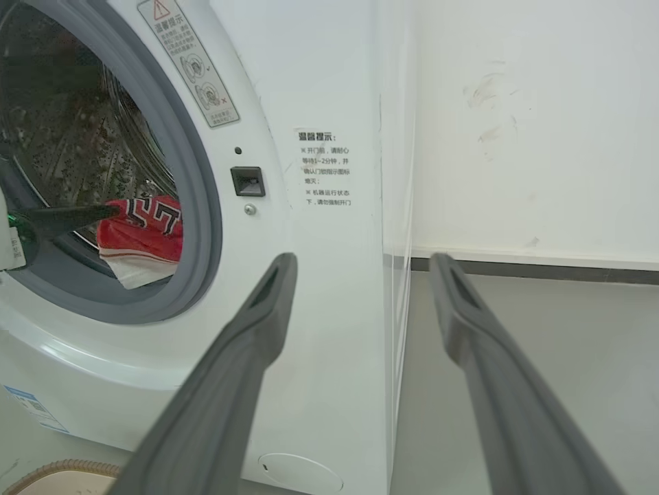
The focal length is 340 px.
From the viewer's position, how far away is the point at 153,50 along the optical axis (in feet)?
0.725

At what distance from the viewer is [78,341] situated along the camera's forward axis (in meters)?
0.443

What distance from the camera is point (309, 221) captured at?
0.232 meters

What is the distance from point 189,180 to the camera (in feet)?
0.861

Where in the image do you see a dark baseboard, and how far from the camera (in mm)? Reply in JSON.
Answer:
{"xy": [541, 271], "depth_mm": 834}

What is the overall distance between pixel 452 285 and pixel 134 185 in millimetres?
745

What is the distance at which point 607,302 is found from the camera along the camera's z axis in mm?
752

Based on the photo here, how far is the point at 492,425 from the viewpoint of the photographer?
0.065 metres

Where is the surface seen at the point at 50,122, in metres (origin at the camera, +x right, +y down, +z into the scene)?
(-0.457, -0.205, 0.572)

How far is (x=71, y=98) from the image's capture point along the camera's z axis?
60.0 cm

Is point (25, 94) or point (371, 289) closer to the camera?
point (371, 289)

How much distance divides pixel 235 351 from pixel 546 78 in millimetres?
806

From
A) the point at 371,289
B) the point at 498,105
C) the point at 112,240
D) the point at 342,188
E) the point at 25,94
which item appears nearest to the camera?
the point at 342,188

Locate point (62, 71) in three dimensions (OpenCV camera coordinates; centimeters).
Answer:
(-43.3, -28.4, 56.1)

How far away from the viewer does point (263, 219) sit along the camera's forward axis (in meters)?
0.267

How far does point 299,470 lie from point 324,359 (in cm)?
24.1

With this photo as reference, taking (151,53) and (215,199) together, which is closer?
(151,53)

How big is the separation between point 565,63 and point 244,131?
2.302ft
